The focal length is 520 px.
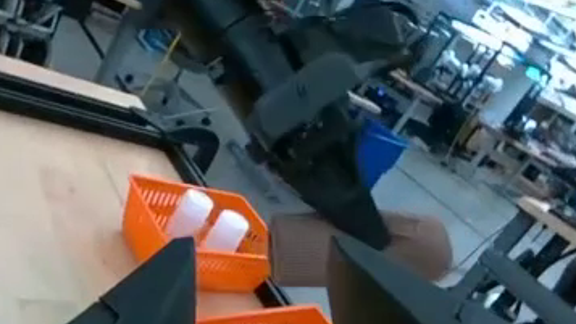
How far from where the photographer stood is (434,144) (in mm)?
5300

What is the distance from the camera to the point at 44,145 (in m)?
0.569

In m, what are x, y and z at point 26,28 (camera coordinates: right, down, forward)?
(-1.131, -0.582, 2.121)

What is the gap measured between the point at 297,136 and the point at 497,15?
5.222 metres

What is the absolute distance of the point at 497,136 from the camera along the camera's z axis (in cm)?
505.5

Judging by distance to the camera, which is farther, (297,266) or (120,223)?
(120,223)

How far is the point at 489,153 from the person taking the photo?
5.109m

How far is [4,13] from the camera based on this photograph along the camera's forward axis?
2031 mm

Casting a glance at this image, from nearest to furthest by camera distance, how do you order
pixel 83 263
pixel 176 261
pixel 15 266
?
pixel 176 261, pixel 15 266, pixel 83 263

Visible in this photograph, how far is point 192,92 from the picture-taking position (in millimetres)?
3862

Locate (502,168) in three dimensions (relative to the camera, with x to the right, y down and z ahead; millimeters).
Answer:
(1913, 63, 5066)

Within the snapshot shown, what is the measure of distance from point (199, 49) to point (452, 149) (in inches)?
203.29

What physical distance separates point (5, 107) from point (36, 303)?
1.045 ft

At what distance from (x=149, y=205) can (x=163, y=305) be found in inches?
18.18

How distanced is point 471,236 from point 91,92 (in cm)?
388.4

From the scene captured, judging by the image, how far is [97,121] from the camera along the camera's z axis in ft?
2.193

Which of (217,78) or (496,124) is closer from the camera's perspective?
(217,78)

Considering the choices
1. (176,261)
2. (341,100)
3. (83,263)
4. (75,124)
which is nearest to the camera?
(176,261)

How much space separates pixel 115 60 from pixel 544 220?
2155 mm

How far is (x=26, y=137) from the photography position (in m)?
0.560

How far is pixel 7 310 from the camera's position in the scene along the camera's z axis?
0.344 metres

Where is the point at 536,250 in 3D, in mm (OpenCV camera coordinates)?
(1111, 406, 2547)

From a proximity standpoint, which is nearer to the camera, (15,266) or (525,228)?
(15,266)
